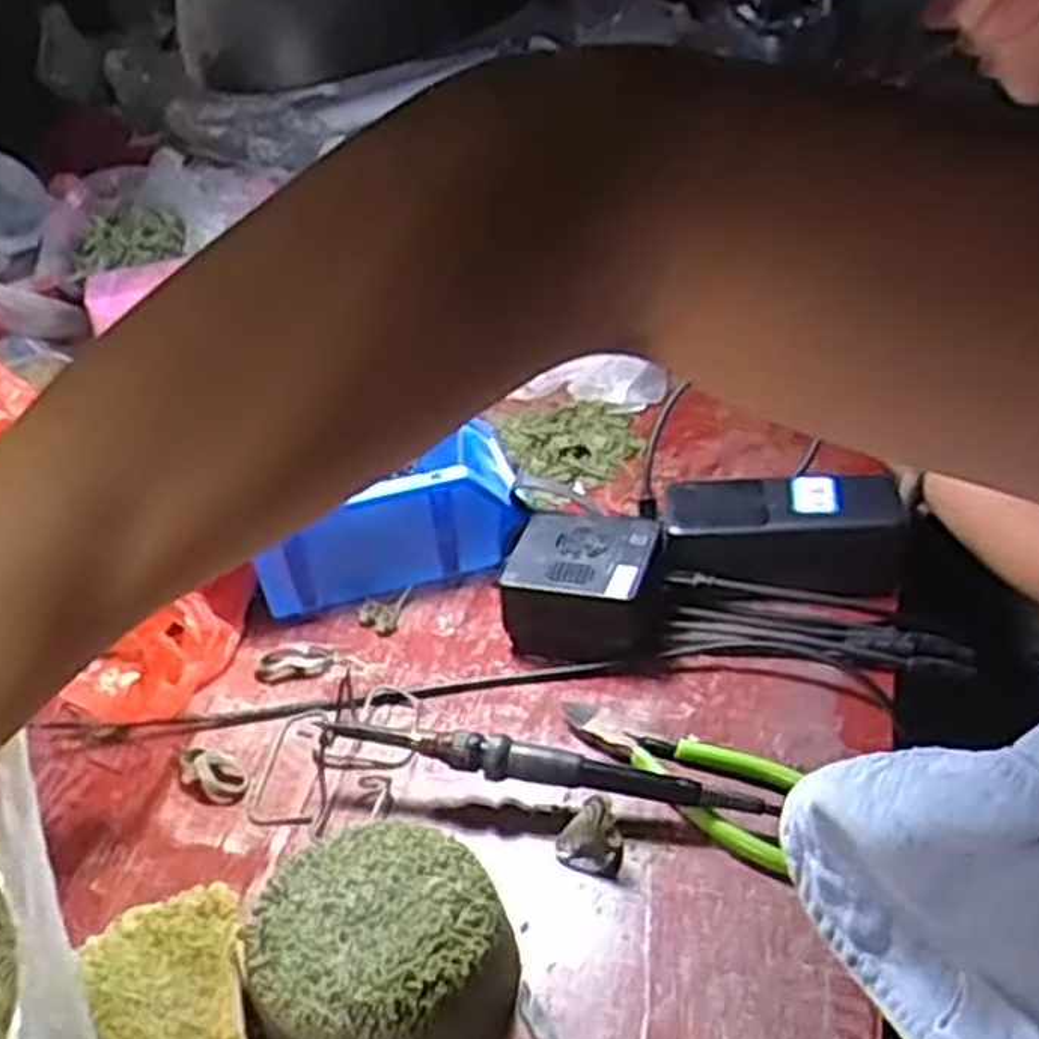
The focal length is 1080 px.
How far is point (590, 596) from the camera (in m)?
0.58
